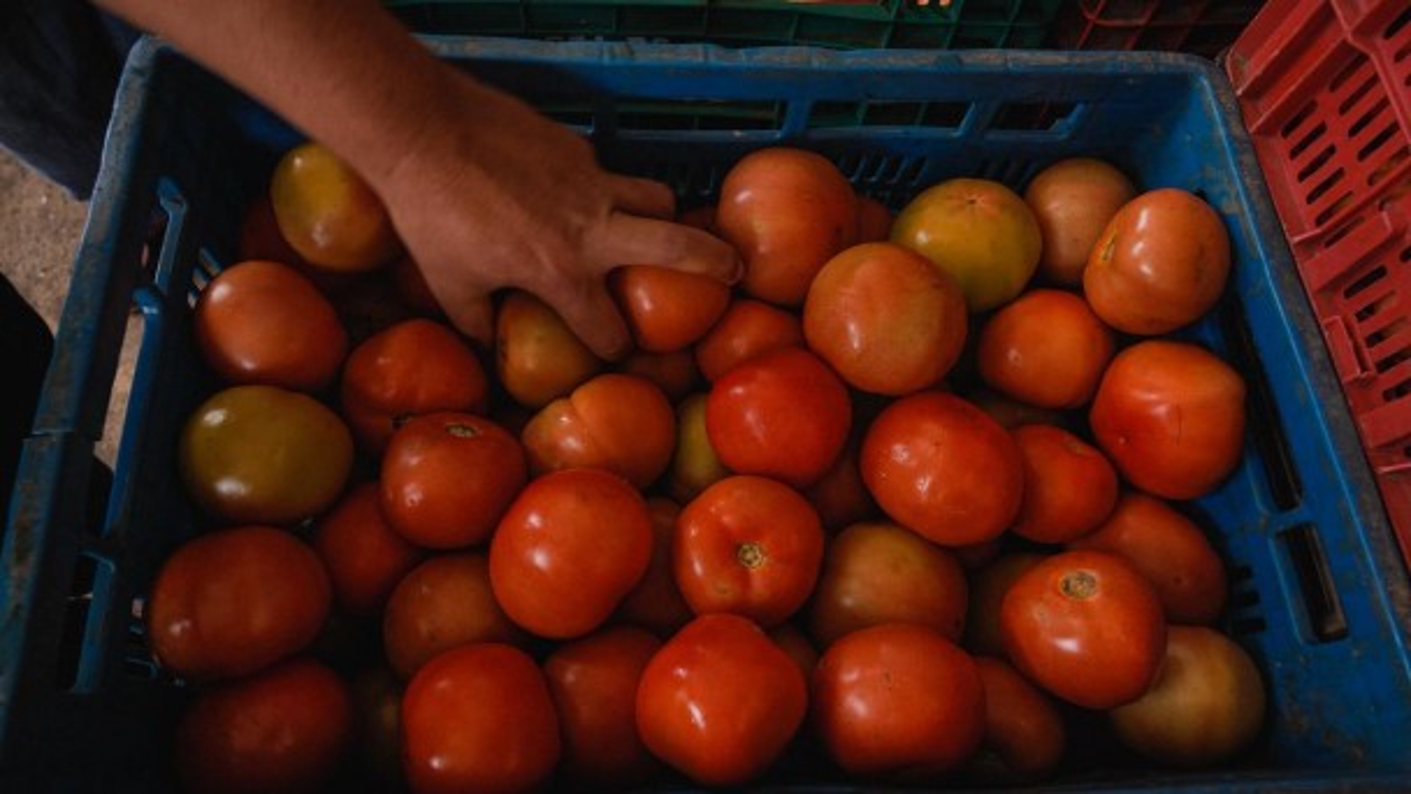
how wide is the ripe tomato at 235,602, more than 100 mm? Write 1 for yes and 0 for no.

0

